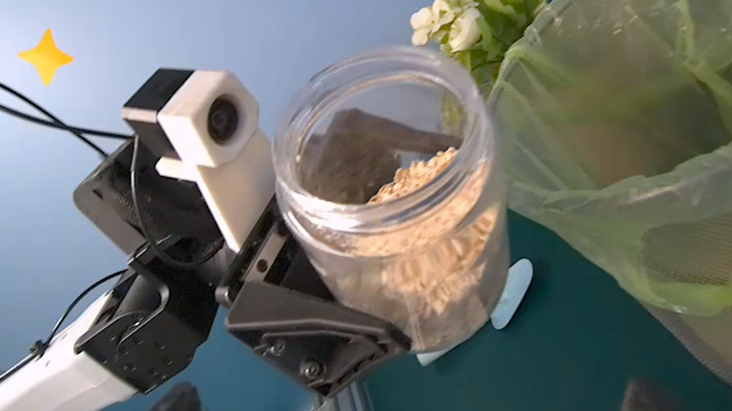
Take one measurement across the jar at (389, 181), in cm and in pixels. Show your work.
Real span ≈ 11.4 cm
Opposite edges: (367, 52), (418, 351)
Span in pixels = √((418 - 367)² + (351 - 52)²) = 303 px
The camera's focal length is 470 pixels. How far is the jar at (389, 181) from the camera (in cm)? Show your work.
Depth = focal length × real span / span in pixels = 470 × 11.4 / 303 = 17.7 cm
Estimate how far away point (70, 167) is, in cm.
63.4
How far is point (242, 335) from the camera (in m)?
0.20
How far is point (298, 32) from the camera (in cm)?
66.9
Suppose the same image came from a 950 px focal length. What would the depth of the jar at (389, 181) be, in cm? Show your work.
Depth = focal length × real span / span in pixels = 950 × 11.4 / 303 = 35.7 cm
